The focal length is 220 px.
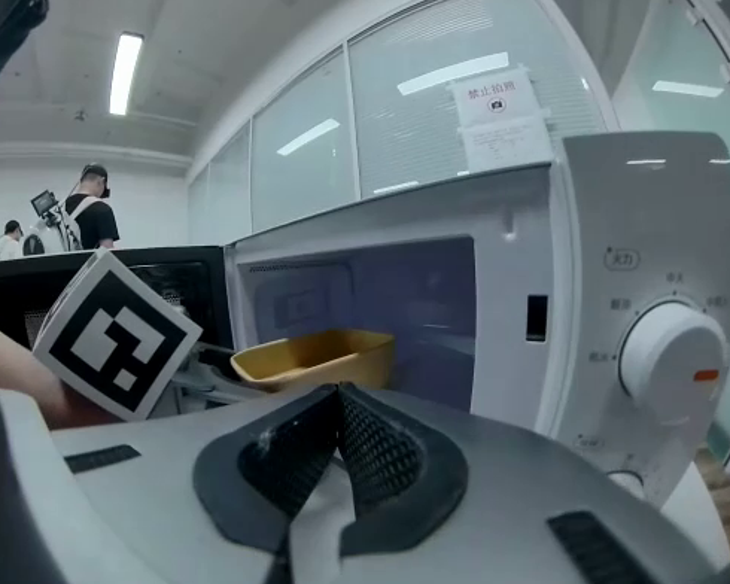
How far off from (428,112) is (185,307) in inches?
42.20

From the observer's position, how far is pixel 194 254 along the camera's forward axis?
22.7 cm

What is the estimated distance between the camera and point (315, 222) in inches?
6.56

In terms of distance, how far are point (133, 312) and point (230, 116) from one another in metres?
2.731

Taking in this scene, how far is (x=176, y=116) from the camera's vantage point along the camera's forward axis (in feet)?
6.465

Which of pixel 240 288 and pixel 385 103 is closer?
pixel 240 288

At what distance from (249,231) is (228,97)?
1737 millimetres

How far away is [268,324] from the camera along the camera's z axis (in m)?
0.325

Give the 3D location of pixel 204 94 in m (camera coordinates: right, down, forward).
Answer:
(-2.085, -2.639, 1.914)

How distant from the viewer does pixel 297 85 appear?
115.1cm

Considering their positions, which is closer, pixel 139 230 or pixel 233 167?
pixel 233 167

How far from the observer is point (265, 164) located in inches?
55.54

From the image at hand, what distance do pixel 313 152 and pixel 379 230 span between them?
4.285ft

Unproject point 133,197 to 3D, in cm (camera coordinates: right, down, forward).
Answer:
(-319.0, -127.6, 201.9)

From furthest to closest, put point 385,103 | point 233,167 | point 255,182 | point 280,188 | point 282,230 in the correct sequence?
1. point 233,167
2. point 255,182
3. point 280,188
4. point 385,103
5. point 282,230

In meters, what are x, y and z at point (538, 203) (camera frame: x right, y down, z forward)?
(0.081, -0.039, 0.088)

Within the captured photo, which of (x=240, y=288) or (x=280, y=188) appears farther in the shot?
(x=280, y=188)

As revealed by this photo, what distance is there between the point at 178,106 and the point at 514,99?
3923mm

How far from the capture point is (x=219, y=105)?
1.819 metres

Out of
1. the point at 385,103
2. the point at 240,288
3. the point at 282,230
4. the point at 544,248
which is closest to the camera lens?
the point at 544,248

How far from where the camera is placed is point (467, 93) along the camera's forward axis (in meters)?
0.677

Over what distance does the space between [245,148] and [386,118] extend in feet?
4.580

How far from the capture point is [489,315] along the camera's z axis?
0.376 ft
